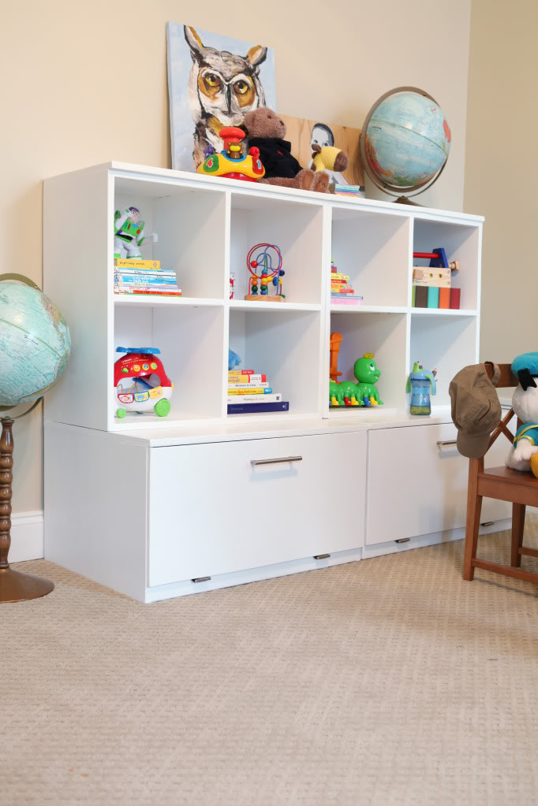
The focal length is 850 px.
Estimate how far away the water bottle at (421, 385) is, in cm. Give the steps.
Endpoints: (418, 361), (418, 416)
Actual size ≈ 18.9 cm
Size in pixels = 416 - 361 = 55 px
Depth = focal length × actual size / size in pixels = 850 × 18.9 / 55 = 292.1 cm
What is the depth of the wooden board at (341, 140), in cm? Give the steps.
Endpoints: (280, 114), (364, 184)
Actual size ≈ 41.5 cm
Size in pixels = √((364 - 280)² + (184 - 114)²) = 109 px
Depth = focal length × actual size / size in pixels = 850 × 41.5 / 109 = 323.6 cm
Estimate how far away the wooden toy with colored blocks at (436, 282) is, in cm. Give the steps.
Endpoints: (436, 248), (436, 308)
Actual size ≈ 22.9 cm
Size in pixels = 308 - 248 = 60 px
Depth = focal length × actual size / size in pixels = 850 × 22.9 / 60 = 324.4 cm
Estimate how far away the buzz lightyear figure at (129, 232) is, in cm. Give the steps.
Endpoints: (130, 206), (130, 258)
Actual size ≈ 15.7 cm
Size in pixels = 258 - 206 = 52 px
Depth = focal length × actual size / size in pixels = 850 × 15.7 / 52 = 256.6 cm
